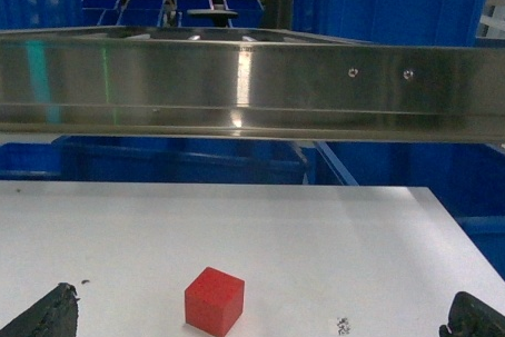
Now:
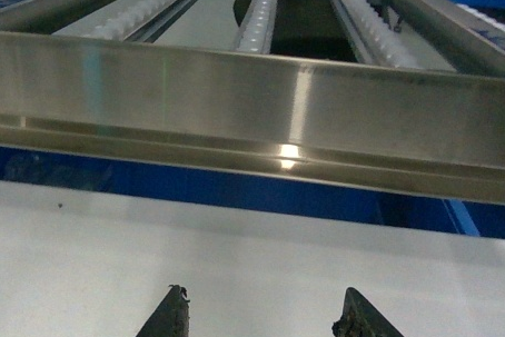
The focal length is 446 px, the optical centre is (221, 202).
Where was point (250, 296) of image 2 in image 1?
[181, 231]
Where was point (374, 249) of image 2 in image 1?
[279, 198]
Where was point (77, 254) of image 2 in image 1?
[35, 218]
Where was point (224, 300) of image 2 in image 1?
[160, 235]
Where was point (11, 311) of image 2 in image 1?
out of view
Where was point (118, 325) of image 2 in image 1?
[73, 256]
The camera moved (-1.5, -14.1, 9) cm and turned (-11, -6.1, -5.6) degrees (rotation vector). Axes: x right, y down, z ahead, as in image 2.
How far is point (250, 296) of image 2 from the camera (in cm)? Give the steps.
Same point in image 1: (181, 231)
Lens distortion: small
With the camera's turn undone = (181, 231) rotated by (11, 6.1, 5.6) degrees = (230, 143)
Shift in y = 143 - 296 = -153 px
Pixels from centre = 143 - 202 = -59 px
Depth = (focal length × move down - pixels from centre × move ahead) / shift = (446 × (-14.1) - (-59) × 9) / (-153) = (-6288.6 - (-531)) / (-153) = -5757.6 / (-153) = 37.6 cm
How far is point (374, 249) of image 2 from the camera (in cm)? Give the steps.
Same point in image 1: (279, 198)
Lens distortion: small
With the camera's turn undone = (279, 198) rotated by (11, 6.1, 5.6) degrees = (334, 119)
Shift in y = 119 - 249 = -130 px
Pixels from centre = 119 - 202 = -83 px
Depth = (focal length × move down - pixels from centre × move ahead) / shift = (446 × (-14.1) - (-83) × 9) / (-130) = (-6288.6 - (-747)) / (-130) = -5541.6 / (-130) = 42.6 cm
